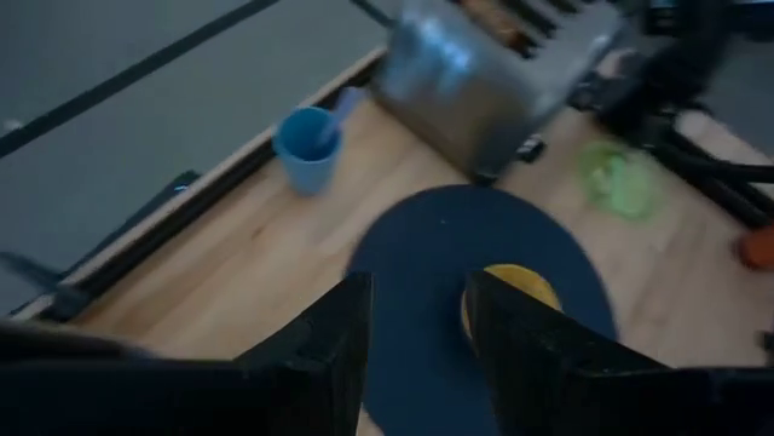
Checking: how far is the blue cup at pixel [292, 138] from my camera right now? about 47.9 centimeters
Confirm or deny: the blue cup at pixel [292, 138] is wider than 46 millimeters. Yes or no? yes
